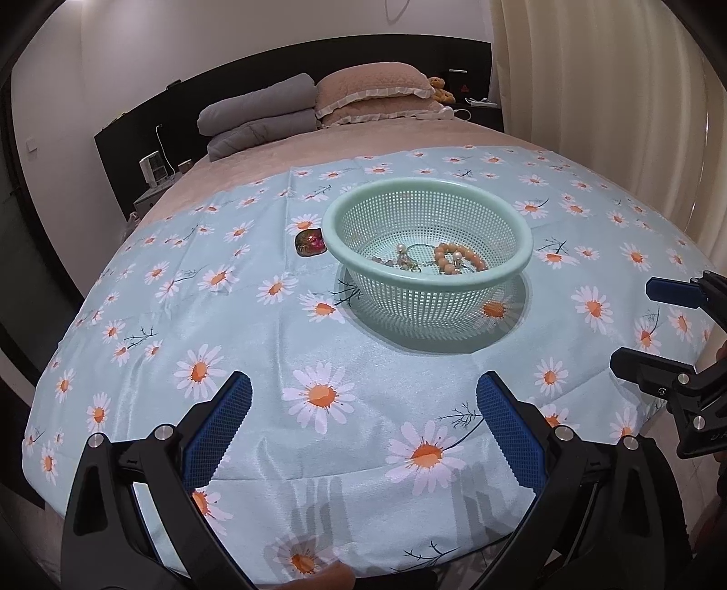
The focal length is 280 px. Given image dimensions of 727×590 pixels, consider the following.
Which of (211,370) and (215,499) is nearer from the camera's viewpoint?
(215,499)

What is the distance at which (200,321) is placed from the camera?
0.293 meters

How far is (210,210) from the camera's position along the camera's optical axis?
56.9 centimetres

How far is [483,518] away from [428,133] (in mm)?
1059

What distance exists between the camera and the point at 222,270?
1.190ft

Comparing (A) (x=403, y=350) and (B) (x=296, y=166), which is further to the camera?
(B) (x=296, y=166)

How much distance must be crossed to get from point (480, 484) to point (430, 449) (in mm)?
49

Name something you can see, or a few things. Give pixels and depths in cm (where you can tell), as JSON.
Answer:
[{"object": "beaded bracelet", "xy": [459, 258]}, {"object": "reddish brooch", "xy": [309, 242], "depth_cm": 35.7}, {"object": "mint basket", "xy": [513, 226], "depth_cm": 25.7}, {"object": "daisy cloth", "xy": [273, 345], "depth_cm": 25.6}]

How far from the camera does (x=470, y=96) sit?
4.971 feet

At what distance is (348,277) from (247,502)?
25.3 centimetres

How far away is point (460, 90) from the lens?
1.490 metres

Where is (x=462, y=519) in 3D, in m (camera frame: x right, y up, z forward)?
(0.070, -0.158, 0.141)

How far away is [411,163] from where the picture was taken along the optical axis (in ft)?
1.964

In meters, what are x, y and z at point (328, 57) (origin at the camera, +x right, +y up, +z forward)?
(-0.212, 1.475, 1.260)

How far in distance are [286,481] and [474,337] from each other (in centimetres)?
20.2

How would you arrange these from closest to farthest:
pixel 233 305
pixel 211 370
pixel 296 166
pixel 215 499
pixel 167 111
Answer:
1. pixel 215 499
2. pixel 211 370
3. pixel 233 305
4. pixel 296 166
5. pixel 167 111

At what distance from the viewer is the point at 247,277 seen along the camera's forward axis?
34.4cm

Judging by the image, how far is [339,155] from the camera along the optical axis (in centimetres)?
72.6
